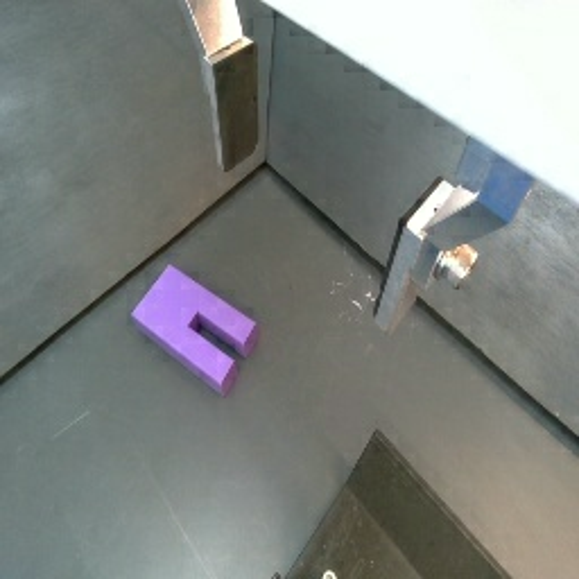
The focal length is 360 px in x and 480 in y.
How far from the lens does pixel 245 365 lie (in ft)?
1.031

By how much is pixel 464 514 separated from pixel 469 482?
0.019 m

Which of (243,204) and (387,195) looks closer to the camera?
(387,195)

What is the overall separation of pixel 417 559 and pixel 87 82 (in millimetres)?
399

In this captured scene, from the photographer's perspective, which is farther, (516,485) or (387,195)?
(387,195)

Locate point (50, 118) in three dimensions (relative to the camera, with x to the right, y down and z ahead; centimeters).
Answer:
(-20.5, -11.5, 31.0)

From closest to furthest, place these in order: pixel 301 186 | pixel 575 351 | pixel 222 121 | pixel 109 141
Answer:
1. pixel 222 121
2. pixel 575 351
3. pixel 109 141
4. pixel 301 186

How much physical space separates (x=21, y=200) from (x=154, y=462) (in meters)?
0.205

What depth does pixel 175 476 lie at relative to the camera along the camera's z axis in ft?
0.889

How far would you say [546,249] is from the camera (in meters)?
0.286

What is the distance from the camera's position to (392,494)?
0.243 metres

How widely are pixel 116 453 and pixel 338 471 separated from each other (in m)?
0.175

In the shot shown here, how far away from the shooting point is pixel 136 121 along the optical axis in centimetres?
34.7

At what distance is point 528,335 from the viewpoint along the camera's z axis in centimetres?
29.2

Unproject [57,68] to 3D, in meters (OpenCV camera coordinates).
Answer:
(-0.200, -0.149, 0.311)

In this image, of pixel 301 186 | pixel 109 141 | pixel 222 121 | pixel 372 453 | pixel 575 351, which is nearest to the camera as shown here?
pixel 222 121

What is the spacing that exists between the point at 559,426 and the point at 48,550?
399mm

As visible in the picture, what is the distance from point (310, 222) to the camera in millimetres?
393

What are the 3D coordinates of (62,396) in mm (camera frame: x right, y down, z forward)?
(-189, 67, 300)

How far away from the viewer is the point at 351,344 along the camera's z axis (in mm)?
323

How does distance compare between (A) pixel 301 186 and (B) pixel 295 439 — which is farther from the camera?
(A) pixel 301 186

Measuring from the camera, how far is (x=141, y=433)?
28.6 centimetres

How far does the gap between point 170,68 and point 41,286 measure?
20.2 centimetres
